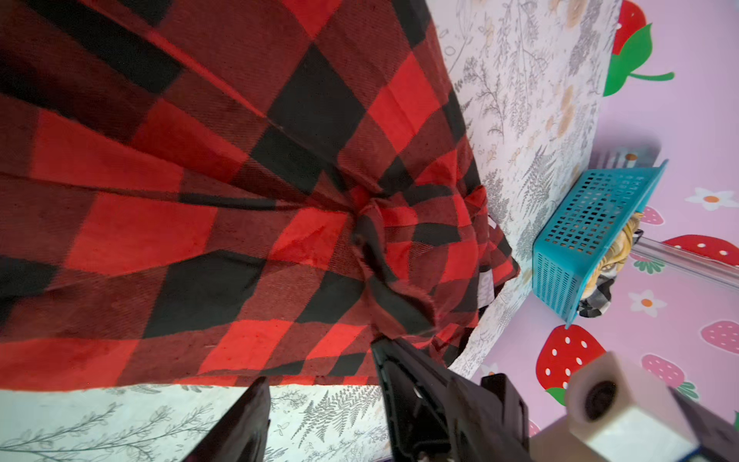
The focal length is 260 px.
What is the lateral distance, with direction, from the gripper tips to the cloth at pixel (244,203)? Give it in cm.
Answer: Left: 5.4 cm
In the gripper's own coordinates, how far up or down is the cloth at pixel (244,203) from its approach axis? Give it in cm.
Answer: Up: 4.7 cm
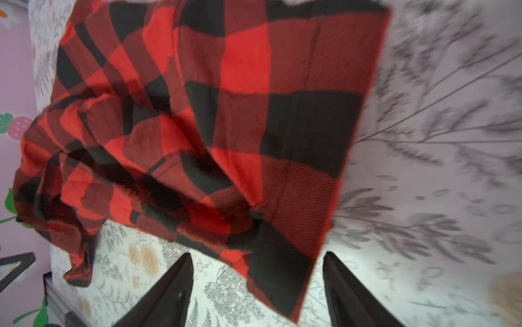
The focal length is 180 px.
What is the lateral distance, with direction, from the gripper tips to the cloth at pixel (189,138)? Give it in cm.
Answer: Left: 5.7 cm
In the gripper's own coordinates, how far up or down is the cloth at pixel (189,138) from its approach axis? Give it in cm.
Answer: Up: 3.3 cm
